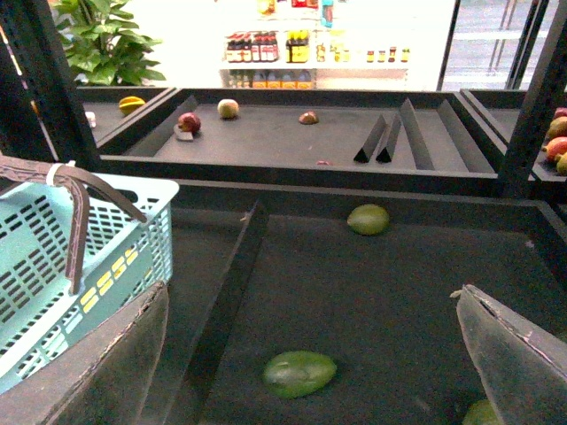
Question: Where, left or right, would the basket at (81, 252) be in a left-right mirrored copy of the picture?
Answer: right

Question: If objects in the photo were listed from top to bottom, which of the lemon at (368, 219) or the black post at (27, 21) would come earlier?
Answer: the black post

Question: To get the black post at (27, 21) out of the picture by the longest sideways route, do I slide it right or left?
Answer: right

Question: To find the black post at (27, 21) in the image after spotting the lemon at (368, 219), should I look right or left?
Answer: left

